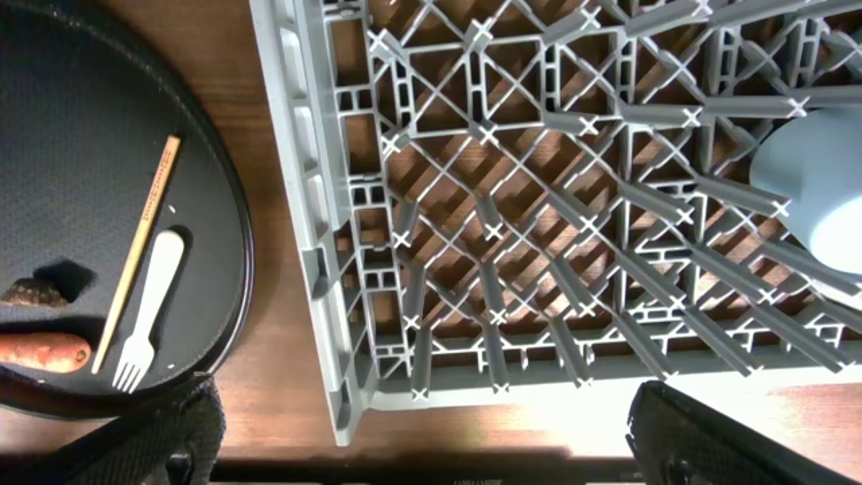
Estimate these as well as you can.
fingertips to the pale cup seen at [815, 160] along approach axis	17.6 cm
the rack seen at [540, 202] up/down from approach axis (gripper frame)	3.9 cm down
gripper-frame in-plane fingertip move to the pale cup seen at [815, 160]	22.3 cm right; 1.0 cm up
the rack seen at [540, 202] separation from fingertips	25.9 cm
